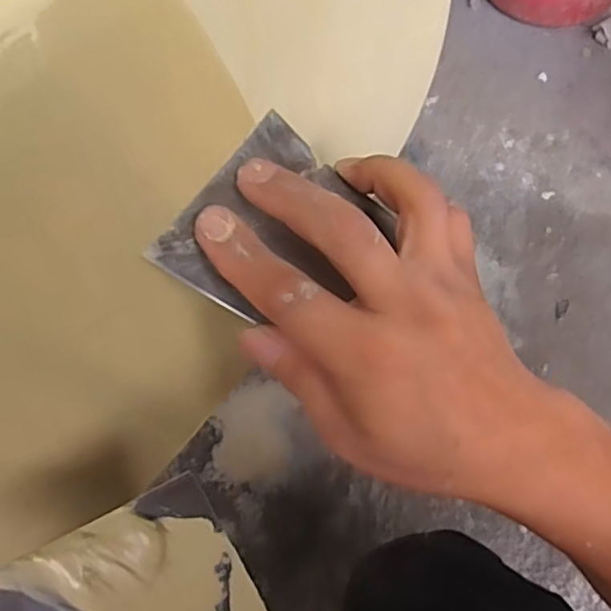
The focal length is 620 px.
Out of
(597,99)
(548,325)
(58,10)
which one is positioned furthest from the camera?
(597,99)

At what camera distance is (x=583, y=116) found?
1.052m

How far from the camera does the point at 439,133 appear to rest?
107.4 centimetres

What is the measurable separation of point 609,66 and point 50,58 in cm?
119.0

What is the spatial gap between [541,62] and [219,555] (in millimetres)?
1139

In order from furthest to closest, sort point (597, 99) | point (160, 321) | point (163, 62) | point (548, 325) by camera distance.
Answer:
point (597, 99), point (548, 325), point (160, 321), point (163, 62)

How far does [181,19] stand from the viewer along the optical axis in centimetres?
18.2

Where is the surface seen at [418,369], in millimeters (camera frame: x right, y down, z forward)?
(41, 22, 220)

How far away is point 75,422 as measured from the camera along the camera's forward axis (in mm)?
254

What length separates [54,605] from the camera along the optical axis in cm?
22.0

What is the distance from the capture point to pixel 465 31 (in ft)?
3.834

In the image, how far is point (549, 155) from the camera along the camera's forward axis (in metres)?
1.016

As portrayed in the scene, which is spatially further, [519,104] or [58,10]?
[519,104]

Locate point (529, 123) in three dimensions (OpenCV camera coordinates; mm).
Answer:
(404, -327, 1058)

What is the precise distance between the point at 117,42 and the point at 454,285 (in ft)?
0.464

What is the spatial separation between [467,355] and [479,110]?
3.195 feet

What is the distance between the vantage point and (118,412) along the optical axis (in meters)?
0.278

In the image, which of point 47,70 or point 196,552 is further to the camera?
point 196,552

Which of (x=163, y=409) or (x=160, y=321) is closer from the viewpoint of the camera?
(x=160, y=321)

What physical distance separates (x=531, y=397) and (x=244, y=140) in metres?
0.148

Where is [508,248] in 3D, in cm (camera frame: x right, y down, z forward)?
(32.5, -9.3, 95.0)

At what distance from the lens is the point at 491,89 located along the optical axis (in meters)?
1.106

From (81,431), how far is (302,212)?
127 mm
